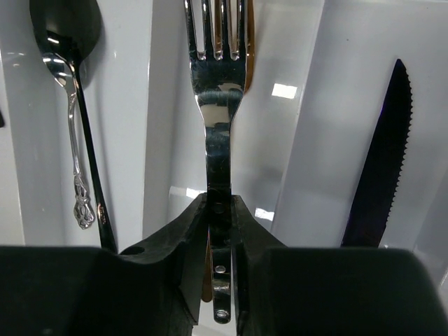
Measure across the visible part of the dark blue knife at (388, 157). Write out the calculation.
Real size ≈ 1.8 cm
Edges: (368, 152), (402, 161)
Apparent size = √((402 − 368)² + (161 − 152)²) = 35 px
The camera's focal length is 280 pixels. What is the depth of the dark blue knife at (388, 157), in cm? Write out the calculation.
Depth = focal length × real size / apparent size = 280 × 1.8 / 35 = 14.4 cm
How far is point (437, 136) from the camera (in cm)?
14.1
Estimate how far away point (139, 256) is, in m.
0.068
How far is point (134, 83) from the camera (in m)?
0.186
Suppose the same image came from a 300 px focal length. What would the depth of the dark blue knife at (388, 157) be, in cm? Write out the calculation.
Depth = focal length × real size / apparent size = 300 × 1.8 / 35 = 15.4 cm
